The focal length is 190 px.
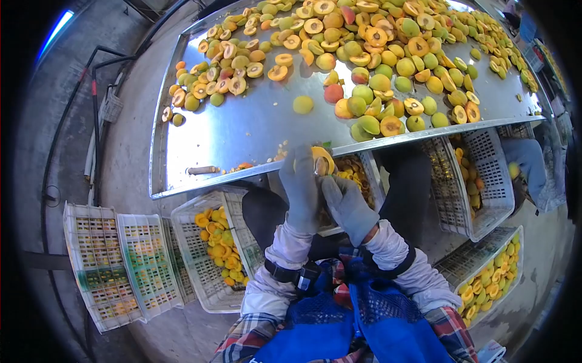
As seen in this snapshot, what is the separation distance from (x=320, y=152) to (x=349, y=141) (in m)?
0.220

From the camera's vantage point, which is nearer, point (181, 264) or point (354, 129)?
point (354, 129)

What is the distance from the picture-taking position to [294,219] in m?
0.294

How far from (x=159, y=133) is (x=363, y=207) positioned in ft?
2.758

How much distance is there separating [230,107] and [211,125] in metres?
0.092

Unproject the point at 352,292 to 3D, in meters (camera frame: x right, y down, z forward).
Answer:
(0.082, 0.169, 0.229)

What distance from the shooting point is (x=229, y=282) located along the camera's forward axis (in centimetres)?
83.1

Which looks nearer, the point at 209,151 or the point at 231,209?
the point at 209,151

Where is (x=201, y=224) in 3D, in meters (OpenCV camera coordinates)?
(-0.502, 0.238, 0.862)

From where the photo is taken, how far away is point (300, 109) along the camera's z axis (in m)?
0.503

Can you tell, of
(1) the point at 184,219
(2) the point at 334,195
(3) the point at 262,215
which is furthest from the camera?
(1) the point at 184,219

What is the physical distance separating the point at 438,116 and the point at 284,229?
1.650 feet

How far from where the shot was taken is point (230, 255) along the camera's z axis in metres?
0.846

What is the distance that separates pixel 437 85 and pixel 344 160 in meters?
0.468

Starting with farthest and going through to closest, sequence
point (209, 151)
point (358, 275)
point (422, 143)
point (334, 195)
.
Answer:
point (422, 143)
point (209, 151)
point (358, 275)
point (334, 195)

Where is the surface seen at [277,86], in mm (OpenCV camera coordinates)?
(-63, -296, 544)

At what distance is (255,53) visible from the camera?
1.780 ft

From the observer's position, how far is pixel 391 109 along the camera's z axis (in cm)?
40.3

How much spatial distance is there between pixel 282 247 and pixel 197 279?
679 millimetres

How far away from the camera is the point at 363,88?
44.5cm

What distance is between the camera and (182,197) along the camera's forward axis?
3.401 ft

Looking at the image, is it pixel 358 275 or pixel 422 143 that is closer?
pixel 358 275

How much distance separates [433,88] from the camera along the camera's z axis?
409 millimetres
